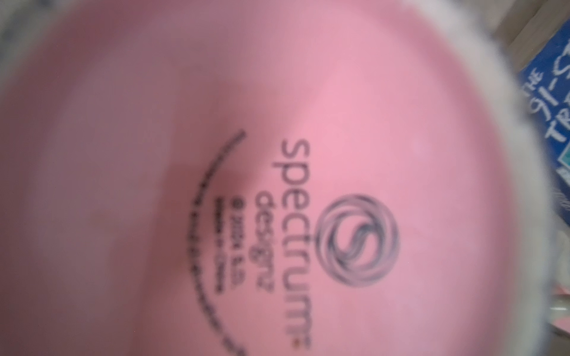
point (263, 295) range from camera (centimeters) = 7.1
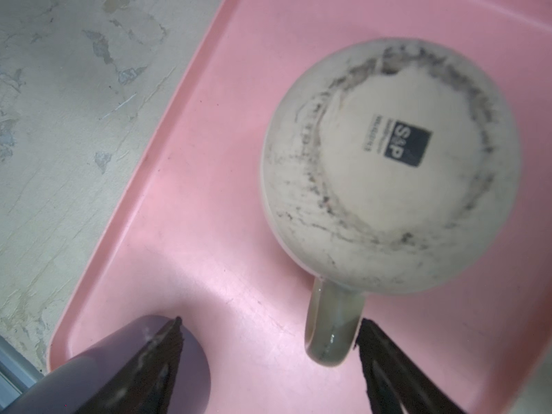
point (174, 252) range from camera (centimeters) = 17.6
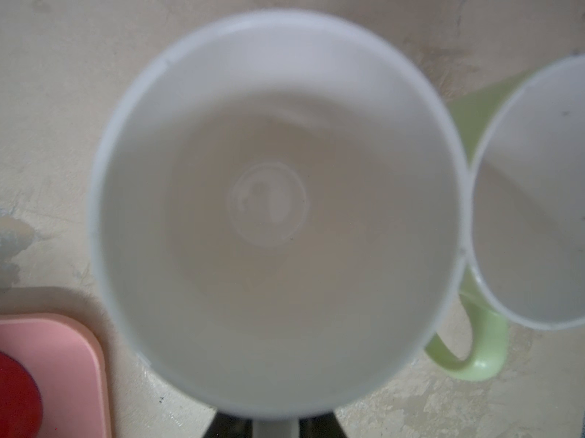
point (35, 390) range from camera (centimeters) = 15.2
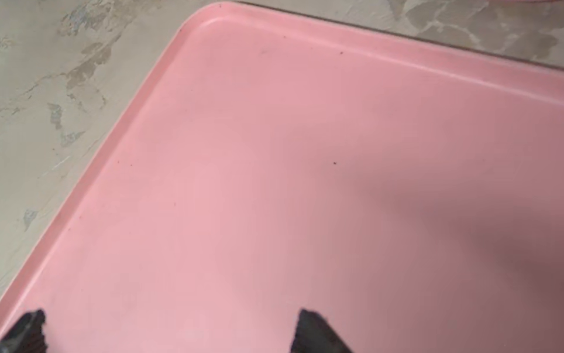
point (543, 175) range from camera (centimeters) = 20.5
